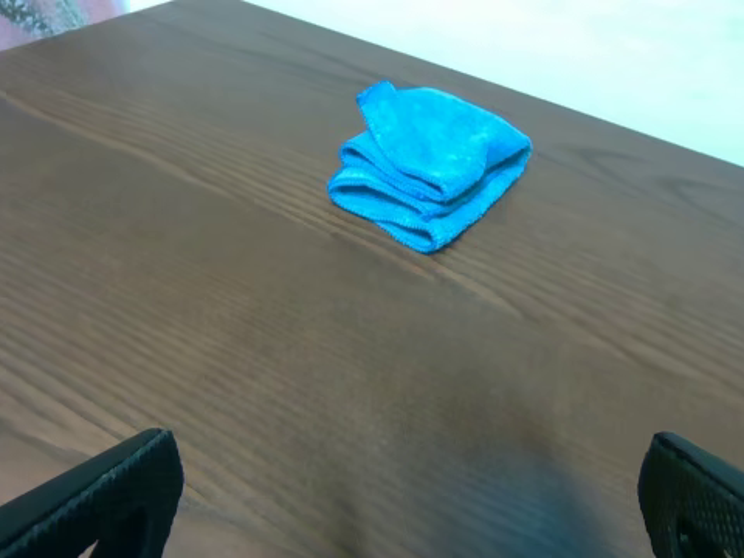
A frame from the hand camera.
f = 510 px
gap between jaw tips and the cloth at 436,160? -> Around 29.6 cm.
